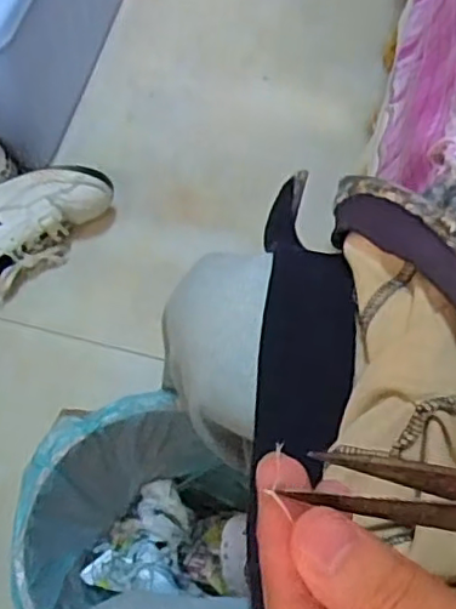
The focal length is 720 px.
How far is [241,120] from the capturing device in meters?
1.15

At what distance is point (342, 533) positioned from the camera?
0.16m

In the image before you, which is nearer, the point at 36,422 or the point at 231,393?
the point at 231,393

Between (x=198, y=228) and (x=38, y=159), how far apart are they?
9.70 inches

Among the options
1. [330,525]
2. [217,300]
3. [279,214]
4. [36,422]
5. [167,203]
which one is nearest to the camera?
[330,525]

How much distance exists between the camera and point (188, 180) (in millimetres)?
1097

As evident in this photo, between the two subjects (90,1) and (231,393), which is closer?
(231,393)

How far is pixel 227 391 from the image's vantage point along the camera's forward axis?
0.40 metres

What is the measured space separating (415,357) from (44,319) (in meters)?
0.73

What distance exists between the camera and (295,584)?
16.0cm

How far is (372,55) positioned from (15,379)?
741 millimetres

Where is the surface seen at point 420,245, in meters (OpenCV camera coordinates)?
(0.100, -0.030, 0.376)

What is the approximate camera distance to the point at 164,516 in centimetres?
80.3

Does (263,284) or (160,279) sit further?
(160,279)

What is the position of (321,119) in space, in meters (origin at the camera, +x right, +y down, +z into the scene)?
(0.145, -0.280, 1.143)

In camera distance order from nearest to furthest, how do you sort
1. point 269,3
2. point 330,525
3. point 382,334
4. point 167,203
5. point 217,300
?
point 330,525
point 382,334
point 217,300
point 167,203
point 269,3

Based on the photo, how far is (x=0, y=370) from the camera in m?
0.95

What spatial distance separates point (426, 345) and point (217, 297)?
118mm

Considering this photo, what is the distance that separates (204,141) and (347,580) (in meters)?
1.02

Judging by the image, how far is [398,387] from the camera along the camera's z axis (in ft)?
1.12

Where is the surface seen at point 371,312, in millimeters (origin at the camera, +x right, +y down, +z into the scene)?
(74, 5, 367)

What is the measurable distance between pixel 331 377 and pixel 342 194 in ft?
0.39

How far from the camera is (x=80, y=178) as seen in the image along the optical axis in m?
0.98
